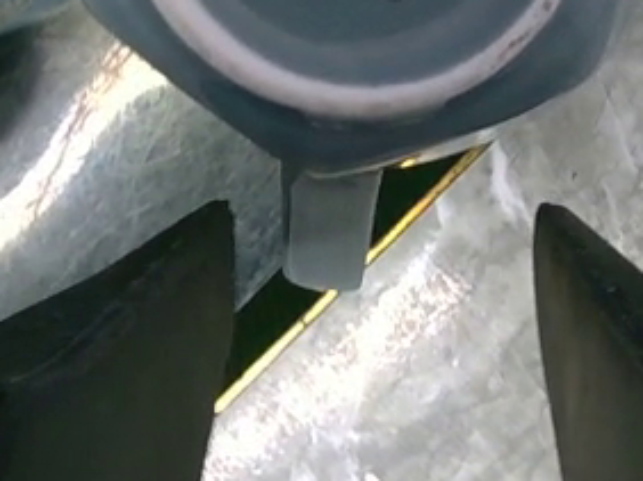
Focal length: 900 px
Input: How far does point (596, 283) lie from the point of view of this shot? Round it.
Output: 10 cm
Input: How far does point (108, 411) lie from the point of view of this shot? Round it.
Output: 10 cm
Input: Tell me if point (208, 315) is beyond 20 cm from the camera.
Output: No
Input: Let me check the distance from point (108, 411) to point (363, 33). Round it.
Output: 5 cm
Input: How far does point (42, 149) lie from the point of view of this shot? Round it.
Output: 22 cm
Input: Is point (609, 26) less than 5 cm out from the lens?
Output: No
